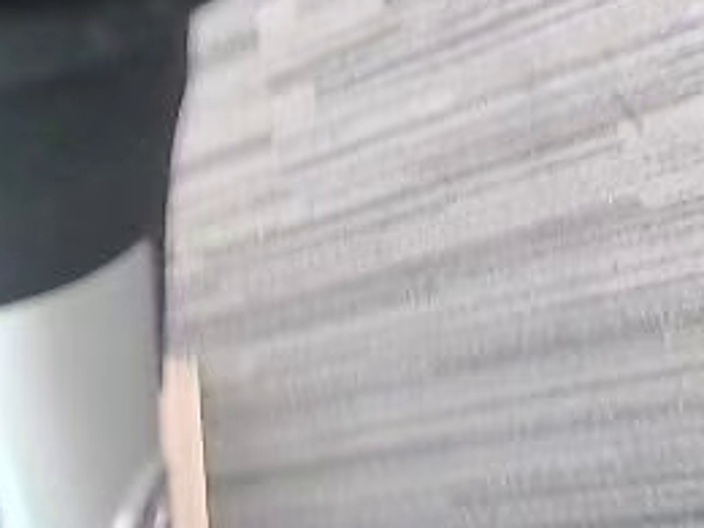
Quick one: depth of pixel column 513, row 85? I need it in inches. 27.3 inches.
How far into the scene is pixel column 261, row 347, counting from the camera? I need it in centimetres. 77.7 centimetres.
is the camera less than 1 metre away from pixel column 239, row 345 Yep.
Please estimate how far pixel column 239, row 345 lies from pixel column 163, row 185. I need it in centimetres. 71.9 centimetres.
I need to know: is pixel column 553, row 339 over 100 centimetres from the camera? Nope.
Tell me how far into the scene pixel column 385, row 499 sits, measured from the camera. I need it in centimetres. 69.3 centimetres.
